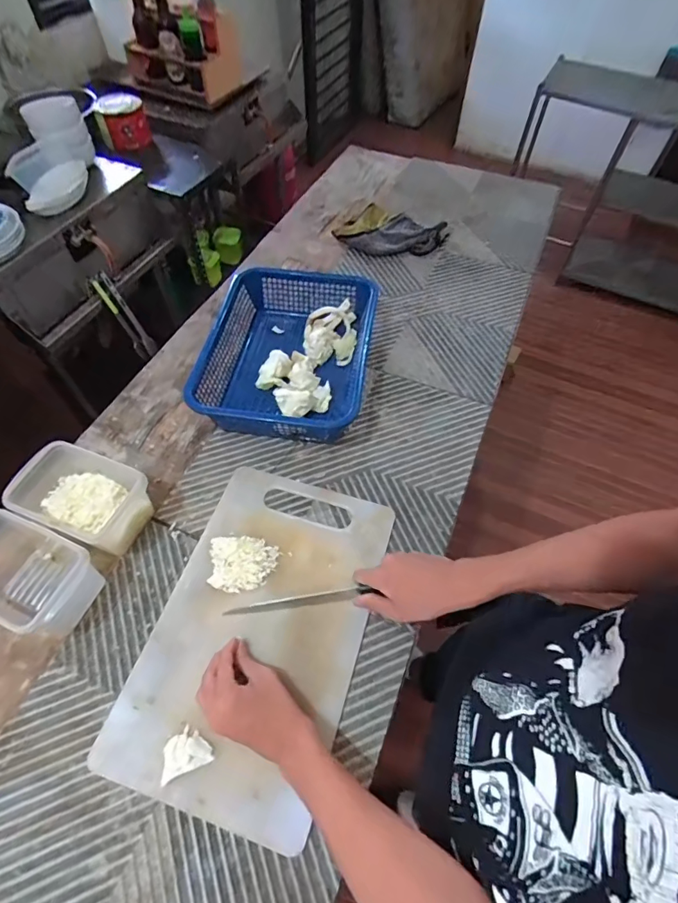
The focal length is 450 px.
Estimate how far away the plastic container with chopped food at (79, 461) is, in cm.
60.4
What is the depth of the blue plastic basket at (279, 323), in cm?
75.5
